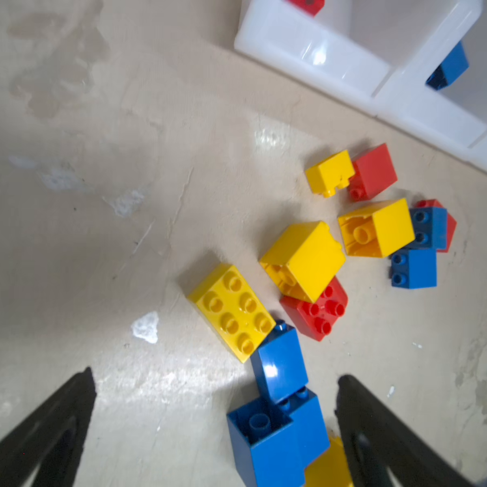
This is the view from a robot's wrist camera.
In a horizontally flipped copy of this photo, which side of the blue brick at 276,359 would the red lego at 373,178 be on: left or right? Left.
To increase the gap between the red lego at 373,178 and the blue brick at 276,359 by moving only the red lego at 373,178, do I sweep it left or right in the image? Right.
